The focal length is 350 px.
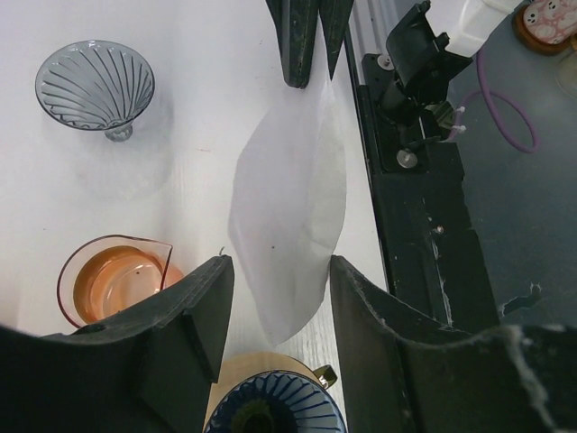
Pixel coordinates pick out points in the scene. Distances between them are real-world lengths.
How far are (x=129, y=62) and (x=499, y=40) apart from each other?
1.982 ft

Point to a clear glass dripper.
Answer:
[95, 83]

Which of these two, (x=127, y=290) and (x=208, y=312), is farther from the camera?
(x=127, y=290)

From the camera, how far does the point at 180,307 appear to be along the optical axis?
3.43 inches

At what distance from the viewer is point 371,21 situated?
570mm

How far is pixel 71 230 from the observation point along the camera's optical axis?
1.240 feet

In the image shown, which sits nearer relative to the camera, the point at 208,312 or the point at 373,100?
the point at 208,312

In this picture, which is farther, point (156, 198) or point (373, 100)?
point (373, 100)

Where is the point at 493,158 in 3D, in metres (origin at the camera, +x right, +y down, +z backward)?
(0.298, -0.091, -0.518)

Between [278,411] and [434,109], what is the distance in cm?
45.3

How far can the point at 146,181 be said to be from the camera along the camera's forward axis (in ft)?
1.35

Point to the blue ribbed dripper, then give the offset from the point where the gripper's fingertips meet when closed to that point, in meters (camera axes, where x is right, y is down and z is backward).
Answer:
(275, 413), offset (-0.009, 0.142, -0.137)

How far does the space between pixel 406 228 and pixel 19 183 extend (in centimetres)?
45.4

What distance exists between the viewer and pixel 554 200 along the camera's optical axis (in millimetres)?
513

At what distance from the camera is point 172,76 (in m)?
0.46

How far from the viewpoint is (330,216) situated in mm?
140

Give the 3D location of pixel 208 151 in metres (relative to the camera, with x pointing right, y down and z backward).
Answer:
(-0.104, -0.085, -0.438)

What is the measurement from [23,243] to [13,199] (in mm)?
52

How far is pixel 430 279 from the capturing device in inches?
17.06
